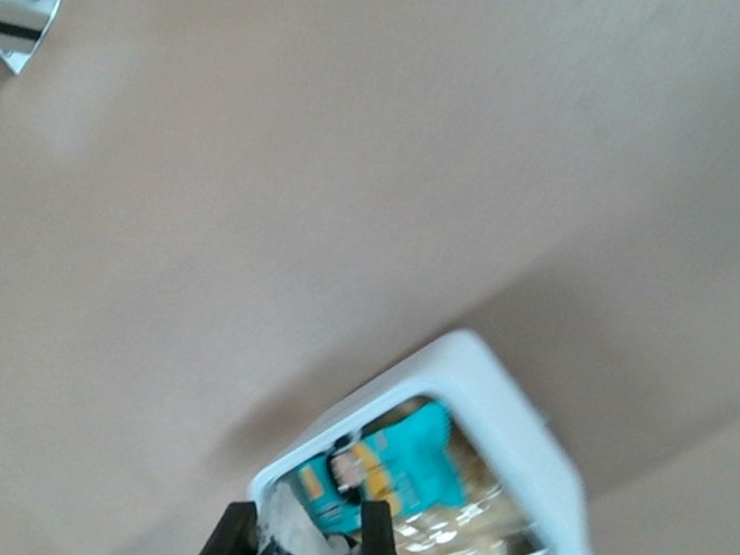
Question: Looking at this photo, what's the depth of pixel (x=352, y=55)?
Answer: 39.7 cm

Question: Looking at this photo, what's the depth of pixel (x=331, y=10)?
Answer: 39.5 cm

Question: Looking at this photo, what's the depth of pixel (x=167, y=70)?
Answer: 43.5 cm

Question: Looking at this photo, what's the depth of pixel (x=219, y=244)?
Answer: 45.0 cm

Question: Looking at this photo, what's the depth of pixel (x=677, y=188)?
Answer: 36.0 cm

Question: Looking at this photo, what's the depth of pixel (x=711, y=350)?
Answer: 37.0 cm

